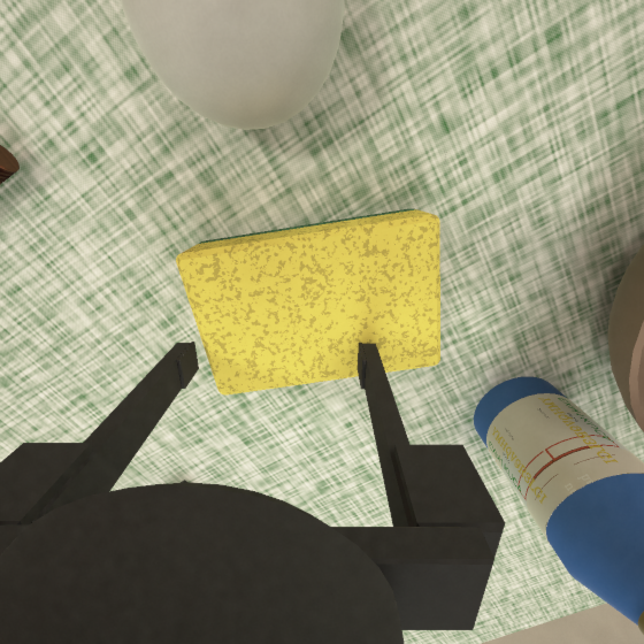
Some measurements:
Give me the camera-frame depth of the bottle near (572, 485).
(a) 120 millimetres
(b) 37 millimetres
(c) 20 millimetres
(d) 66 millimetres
(a)
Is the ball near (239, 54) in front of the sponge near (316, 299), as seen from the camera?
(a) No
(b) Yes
(b)
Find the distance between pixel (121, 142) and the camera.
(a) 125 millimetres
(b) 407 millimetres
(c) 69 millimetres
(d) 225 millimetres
(a)
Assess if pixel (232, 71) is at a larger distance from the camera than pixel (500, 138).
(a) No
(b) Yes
(a)
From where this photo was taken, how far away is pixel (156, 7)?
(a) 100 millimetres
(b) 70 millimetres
(b)
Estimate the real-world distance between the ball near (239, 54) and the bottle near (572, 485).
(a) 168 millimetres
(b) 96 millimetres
(a)
